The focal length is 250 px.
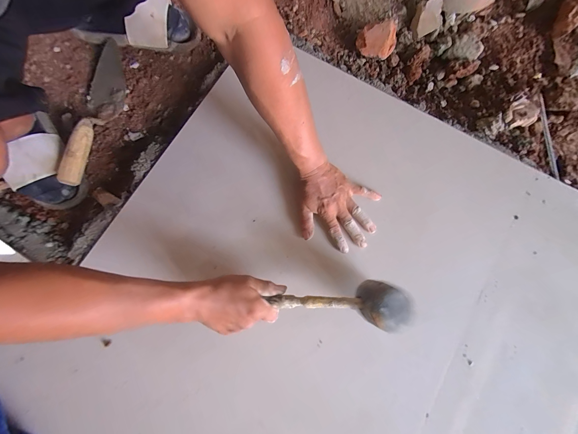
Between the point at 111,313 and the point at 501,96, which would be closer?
the point at 111,313

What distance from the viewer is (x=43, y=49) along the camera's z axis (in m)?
0.531

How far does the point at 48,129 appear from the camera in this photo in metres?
0.476

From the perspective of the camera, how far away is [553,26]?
54.1 centimetres

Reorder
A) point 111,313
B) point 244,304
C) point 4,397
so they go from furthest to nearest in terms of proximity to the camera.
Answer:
1. point 4,397
2. point 244,304
3. point 111,313

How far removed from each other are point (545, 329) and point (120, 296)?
61.0 centimetres

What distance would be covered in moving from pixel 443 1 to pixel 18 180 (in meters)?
0.902

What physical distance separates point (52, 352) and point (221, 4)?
1.791 feet

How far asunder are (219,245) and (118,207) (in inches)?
7.80

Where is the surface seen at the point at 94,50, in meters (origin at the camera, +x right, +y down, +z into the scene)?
(-0.422, -0.362, 0.538)

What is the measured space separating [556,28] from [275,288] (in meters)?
0.807

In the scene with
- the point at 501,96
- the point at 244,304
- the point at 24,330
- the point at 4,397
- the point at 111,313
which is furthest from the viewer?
the point at 501,96

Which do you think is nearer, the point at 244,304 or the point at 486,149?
the point at 244,304

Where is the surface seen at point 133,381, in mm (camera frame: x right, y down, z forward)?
(-242, 256, 385)

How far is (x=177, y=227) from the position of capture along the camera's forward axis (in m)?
0.434

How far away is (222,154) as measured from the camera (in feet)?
1.532

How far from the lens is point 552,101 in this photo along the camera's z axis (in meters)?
0.501

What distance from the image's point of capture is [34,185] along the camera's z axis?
1.494 feet

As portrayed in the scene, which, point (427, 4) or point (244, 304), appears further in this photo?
point (427, 4)

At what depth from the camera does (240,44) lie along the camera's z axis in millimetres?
251

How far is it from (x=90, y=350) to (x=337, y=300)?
15.75 inches

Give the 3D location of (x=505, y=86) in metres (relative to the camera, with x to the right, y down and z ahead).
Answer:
(0.462, -0.279, 0.529)

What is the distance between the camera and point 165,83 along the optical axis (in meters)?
0.524
